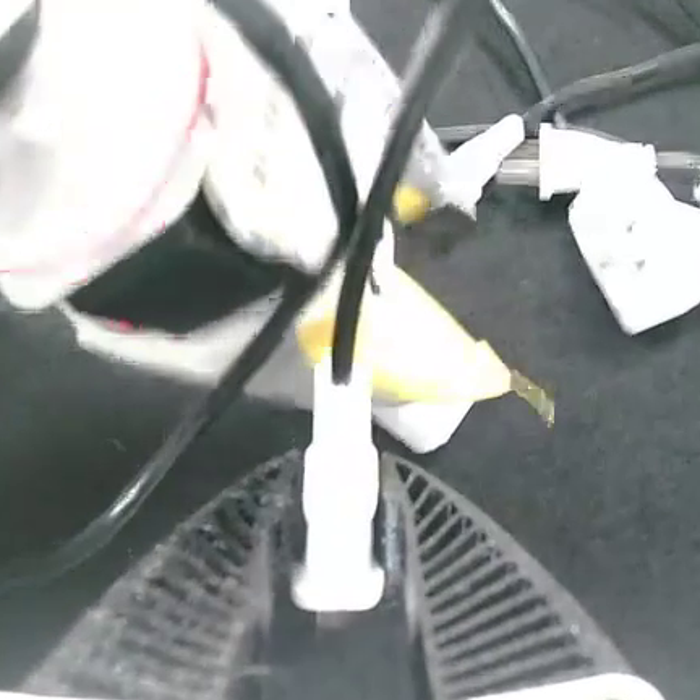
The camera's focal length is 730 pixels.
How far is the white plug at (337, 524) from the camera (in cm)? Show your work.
Physical span ≈ 3.8 cm
Edge pixels: (337, 384), (337, 611)
Span in the image = 611 - 384 = 227 px
Depth = focal length × physical span / span in the image = 730 × 3.8 / 227 = 12.2 cm
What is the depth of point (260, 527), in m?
0.107
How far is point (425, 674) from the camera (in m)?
0.086
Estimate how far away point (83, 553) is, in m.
0.196
